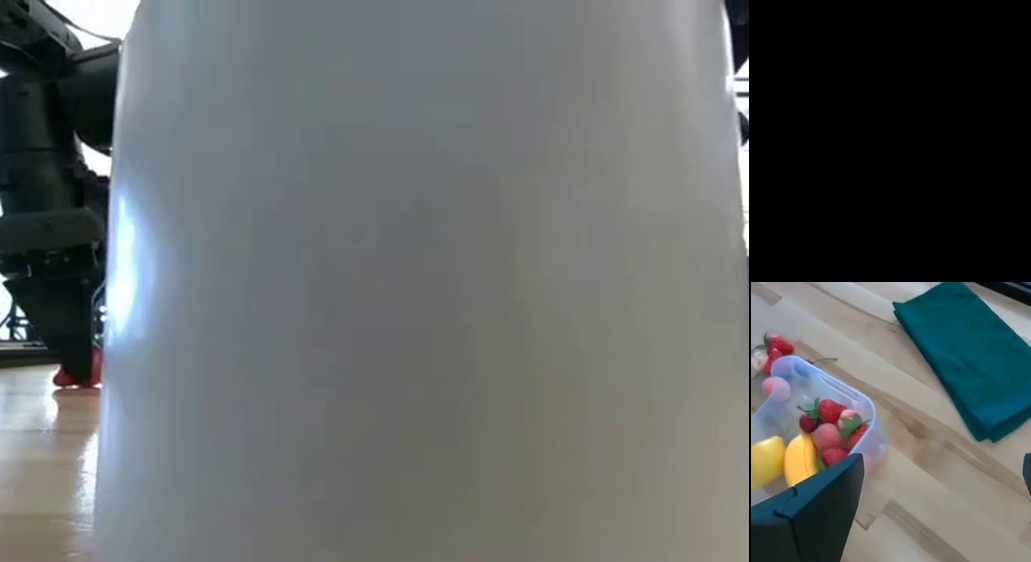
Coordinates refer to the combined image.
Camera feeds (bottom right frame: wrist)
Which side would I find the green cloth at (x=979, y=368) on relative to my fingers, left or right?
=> right
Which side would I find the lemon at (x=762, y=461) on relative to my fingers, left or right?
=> left
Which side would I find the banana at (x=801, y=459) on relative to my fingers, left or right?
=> left
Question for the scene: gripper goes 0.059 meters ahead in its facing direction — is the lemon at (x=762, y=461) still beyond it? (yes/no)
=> yes
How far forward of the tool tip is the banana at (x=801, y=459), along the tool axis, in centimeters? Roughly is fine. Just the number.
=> 14
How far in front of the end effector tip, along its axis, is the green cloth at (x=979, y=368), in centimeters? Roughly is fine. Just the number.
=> 23
